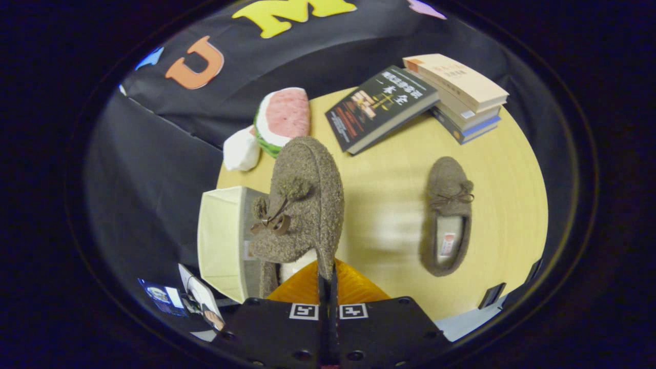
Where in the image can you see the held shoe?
(303, 205)

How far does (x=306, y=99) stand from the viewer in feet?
1.520

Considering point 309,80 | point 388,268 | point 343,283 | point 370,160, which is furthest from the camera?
point 309,80

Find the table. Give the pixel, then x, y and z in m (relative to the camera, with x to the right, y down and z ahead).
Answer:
[389, 215], at (0.113, 0.064, 0.310)

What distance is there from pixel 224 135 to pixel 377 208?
0.998 metres

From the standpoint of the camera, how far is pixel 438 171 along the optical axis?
0.257m

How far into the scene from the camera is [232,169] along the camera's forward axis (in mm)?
482

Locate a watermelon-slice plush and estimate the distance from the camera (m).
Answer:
[282,120], 0.375 m

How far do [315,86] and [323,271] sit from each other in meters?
0.728

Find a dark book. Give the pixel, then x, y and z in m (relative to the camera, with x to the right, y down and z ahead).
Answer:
[382, 107], at (0.107, -0.199, 0.309)

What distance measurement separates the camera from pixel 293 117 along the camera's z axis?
39.2 cm

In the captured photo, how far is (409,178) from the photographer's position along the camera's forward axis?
32.1 cm

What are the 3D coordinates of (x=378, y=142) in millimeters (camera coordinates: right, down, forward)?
(112, -127, 381)

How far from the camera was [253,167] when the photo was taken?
1.756ft

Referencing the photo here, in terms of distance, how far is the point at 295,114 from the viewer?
399 millimetres

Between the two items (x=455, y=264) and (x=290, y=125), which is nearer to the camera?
(x=455, y=264)

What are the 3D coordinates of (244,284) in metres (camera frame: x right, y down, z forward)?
(-0.157, 0.198, 0.212)

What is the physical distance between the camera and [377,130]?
322 millimetres

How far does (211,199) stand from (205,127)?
713 mm

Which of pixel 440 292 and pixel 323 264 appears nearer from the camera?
pixel 323 264

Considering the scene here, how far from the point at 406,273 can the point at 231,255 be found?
462 mm
